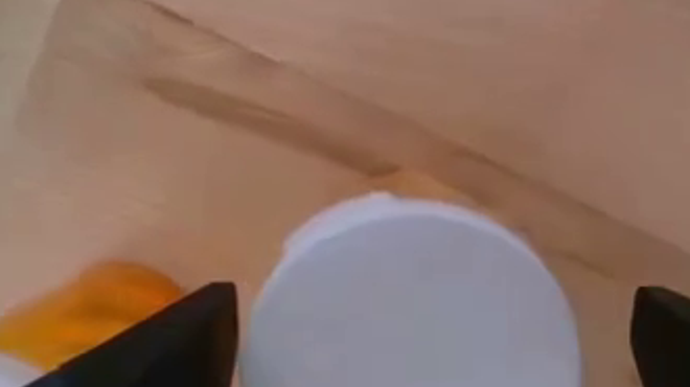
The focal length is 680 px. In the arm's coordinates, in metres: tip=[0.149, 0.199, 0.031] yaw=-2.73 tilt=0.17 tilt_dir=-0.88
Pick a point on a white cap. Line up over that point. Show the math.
White cap: pixel (410, 354)
Where the gripper would land: (443, 305)
Error right in the picture ≈ -0.005 m
Error up in the picture ≈ 0.001 m
Picture right, in the arm's axes = (cos(yaw), sin(yaw)) = (cos(-2.73), sin(-2.73)) = (-0.916, -0.400)
Picture up, in the arm's axes = (-sin(yaw), cos(yaw)) = (0.400, -0.916)
Move = error right × picture right + error up × picture up = -0.005 × (-0.916, -0.400) + 0.001 × (0.400, -0.916) = (0.005, 0.001) m
New position = tip + move = (0.149, 0.199) + (0.005, 0.001) = (0.154, 0.200) m
Length of the move = √(0.005² + 0.001²) = 0.005 m
Already lined up (within 0.02 m)? 0.005 < 0.02, so yes
